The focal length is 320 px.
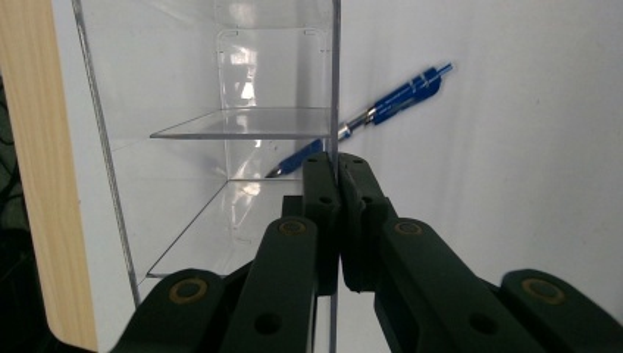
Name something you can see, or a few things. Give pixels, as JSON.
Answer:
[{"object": "clear plastic organizer", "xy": [243, 124]}]

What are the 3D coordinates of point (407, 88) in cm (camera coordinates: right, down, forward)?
(6.3, -5.7, 20.8)

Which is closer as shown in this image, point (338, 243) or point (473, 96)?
point (338, 243)

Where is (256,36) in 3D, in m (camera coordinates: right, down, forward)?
(-0.038, -0.097, 0.220)

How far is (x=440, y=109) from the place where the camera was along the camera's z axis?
0.704ft

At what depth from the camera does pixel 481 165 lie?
0.713 feet

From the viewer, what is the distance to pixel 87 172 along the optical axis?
295 millimetres

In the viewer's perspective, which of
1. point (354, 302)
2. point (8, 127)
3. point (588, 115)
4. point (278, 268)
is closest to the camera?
point (278, 268)

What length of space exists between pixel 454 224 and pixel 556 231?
65mm

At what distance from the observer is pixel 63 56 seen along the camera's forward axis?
0.270 metres

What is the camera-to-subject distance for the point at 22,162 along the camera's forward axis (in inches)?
13.22

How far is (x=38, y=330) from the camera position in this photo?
44.76 inches

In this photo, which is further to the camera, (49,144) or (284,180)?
(49,144)

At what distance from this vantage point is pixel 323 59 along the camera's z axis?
223 millimetres

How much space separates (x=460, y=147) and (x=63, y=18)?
32.8 cm

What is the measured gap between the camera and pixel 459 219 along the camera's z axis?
9.05 inches

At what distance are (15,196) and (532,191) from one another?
5.292ft

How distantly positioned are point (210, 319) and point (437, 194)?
207 mm
